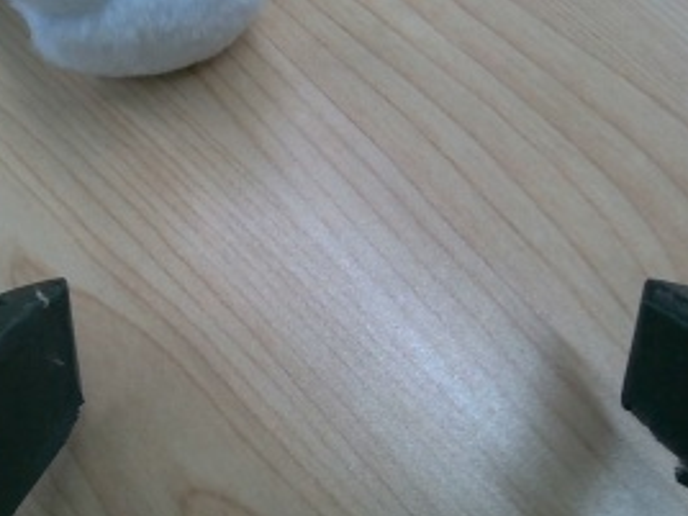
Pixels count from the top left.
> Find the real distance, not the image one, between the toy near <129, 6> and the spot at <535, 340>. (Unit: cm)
9.8 cm
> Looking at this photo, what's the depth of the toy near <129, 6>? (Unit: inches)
3.8 in
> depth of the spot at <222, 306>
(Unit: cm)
10.9 cm
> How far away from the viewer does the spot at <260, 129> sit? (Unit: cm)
12.6 cm
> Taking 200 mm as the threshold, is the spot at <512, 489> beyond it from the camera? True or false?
False
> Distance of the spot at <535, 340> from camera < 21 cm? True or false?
True
